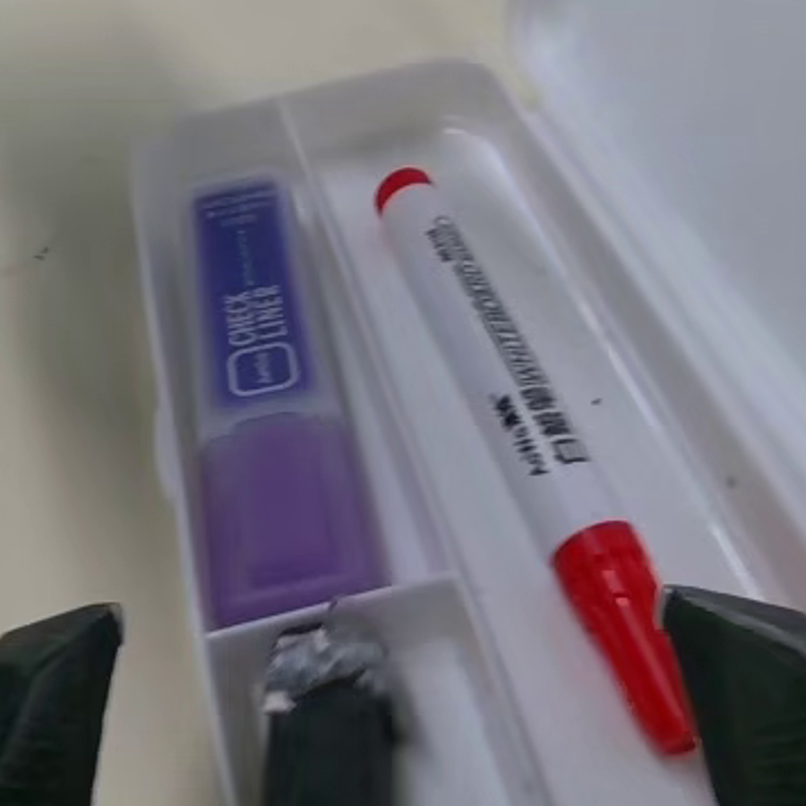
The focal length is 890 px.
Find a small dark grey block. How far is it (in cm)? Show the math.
Location: (324, 784)
Edge pixels: (264, 780), (395, 785)
Span in the image = sqrt((395 - 264)^2 + (785 - 780)^2) = 131 px
Real span ≈ 1.7 cm
Depth = focal length * real span / span in the image = 890 * 1.7 / 131 = 11.5 cm
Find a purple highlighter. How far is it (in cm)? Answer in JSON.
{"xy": [263, 397], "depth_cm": 15.5}
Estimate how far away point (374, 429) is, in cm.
16.9
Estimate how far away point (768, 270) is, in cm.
14.6
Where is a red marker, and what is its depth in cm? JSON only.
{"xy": [524, 456], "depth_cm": 15.1}
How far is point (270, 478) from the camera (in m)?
0.14
